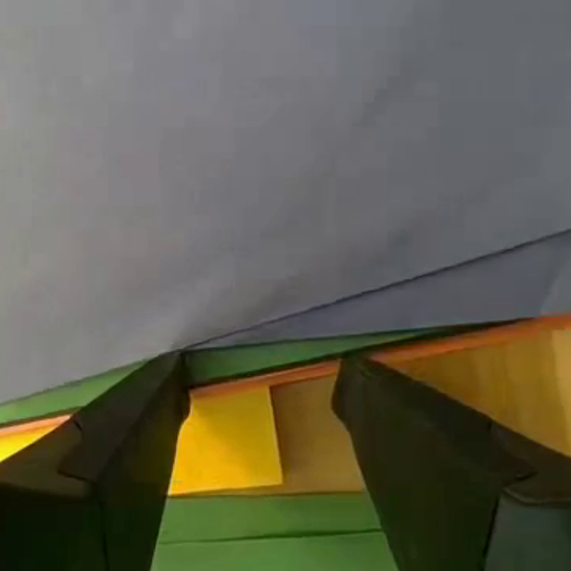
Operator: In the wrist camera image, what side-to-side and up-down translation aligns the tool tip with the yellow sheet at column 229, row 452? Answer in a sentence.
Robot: Depth aside, aligning with the yellow sheet at column 229, row 452 needs a move of 7 millimeters left and 16 millimeters down.
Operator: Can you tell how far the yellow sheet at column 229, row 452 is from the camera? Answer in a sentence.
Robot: The range from the camera to the yellow sheet at column 229, row 452 is 111 millimeters.
